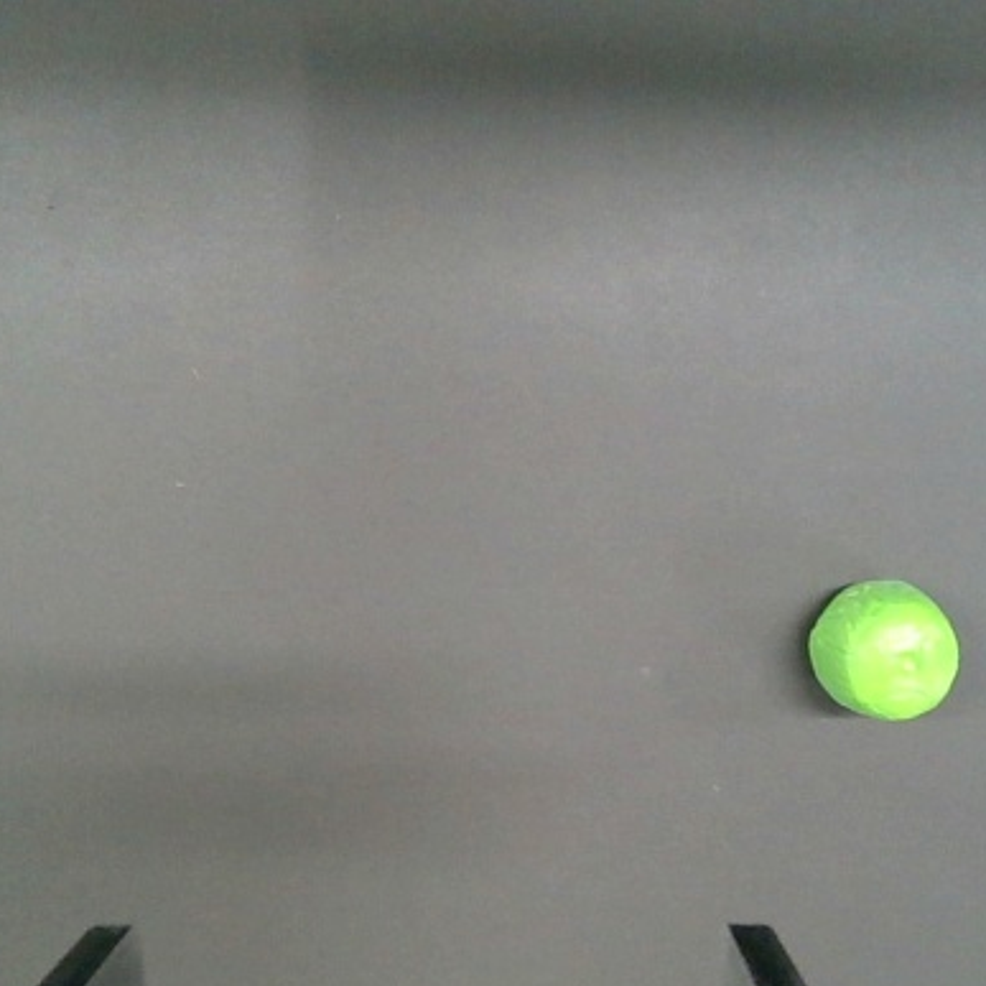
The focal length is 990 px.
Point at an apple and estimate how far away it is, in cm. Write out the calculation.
Location: (880, 650)
Opposite edges: (826, 607), (946, 698)
Span in pixels = sqrt((946 - 826)^2 + (698 - 607)^2) = 151 px
Real span ≈ 7.7 cm
Distance from the camera = focal length * real span / span in pixels = 990 * 7.7 / 151 = 50.5 cm
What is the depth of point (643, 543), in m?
0.567
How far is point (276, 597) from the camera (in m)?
0.578
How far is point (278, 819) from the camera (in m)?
0.606
